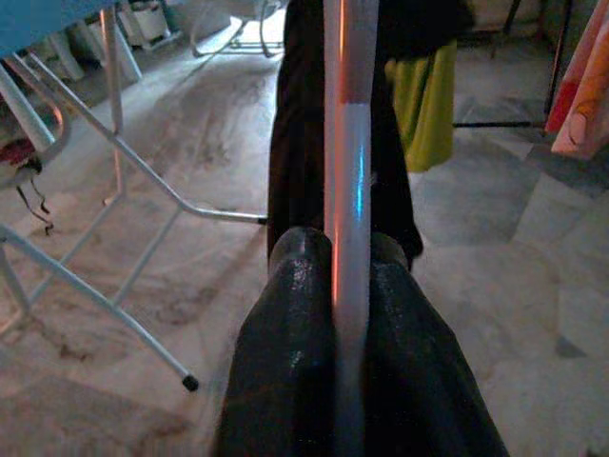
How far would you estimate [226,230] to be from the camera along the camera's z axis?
3.700ft

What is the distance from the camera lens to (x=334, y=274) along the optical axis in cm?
6.6

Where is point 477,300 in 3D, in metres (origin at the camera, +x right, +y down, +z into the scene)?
(0.387, 0.166, 0.881)

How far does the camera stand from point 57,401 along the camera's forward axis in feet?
2.74

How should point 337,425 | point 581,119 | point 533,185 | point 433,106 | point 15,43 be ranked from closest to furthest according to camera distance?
1. point 337,425
2. point 15,43
3. point 581,119
4. point 433,106
5. point 533,185

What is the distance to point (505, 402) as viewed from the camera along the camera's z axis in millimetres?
732

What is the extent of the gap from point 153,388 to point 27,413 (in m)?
0.28

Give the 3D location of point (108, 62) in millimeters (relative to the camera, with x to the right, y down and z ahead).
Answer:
(-412, -342, 788)

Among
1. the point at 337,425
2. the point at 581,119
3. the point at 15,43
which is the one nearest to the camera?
the point at 337,425

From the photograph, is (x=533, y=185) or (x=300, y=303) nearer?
(x=300, y=303)

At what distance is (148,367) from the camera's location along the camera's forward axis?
85.6cm

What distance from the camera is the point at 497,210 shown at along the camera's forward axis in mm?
1060

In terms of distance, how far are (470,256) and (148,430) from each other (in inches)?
32.42

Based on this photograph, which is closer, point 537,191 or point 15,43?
point 15,43

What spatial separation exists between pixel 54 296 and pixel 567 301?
1278mm

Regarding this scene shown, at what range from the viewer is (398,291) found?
0.220 ft

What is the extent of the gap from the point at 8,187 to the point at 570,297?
1184 mm

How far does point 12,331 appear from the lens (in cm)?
97.1

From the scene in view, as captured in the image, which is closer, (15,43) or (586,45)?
(15,43)

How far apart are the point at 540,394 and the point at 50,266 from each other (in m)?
0.97

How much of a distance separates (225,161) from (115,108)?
1.770ft

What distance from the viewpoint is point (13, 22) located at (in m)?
0.32

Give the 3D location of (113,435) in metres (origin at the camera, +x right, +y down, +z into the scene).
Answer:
(-0.394, 0.420, 0.773)
